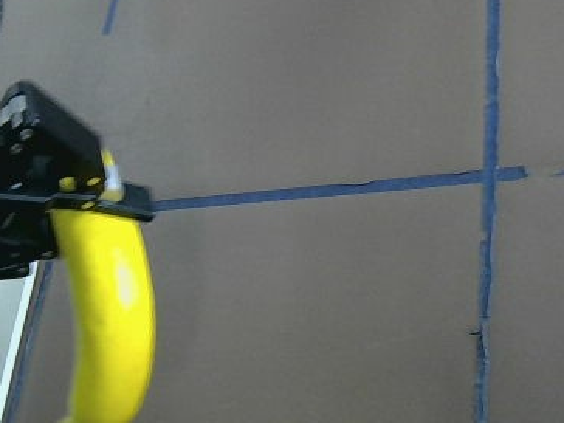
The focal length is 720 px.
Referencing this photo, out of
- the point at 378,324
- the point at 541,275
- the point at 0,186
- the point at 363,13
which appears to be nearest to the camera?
the point at 0,186

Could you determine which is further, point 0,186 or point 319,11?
point 319,11

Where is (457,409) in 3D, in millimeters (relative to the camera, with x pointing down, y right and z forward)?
(124, 110, 443)

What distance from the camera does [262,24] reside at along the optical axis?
620 mm

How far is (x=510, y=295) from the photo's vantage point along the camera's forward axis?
0.454 m

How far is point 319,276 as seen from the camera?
20.24 inches

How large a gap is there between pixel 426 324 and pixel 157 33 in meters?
0.376

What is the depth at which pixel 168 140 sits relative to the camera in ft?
2.033

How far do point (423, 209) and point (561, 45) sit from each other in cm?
14.6

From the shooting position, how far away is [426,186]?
504 mm

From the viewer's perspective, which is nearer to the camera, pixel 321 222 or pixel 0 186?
pixel 0 186

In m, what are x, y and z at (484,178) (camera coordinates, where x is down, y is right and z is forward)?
(-0.022, 0.137, 0.489)

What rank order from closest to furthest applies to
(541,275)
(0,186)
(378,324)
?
1. (0,186)
2. (541,275)
3. (378,324)

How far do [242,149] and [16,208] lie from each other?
27.0 cm

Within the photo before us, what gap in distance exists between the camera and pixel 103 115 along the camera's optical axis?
661 millimetres

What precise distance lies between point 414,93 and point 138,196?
0.816 ft

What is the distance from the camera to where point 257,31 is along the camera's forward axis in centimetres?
61.8

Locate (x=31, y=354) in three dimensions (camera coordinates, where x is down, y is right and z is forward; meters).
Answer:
(0.121, -0.213, 0.601)

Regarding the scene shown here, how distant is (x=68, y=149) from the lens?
324 millimetres

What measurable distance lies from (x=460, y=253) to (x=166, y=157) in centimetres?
26.7

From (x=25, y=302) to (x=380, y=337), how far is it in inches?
12.76

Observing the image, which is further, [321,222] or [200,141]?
[200,141]

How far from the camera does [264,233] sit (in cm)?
54.6
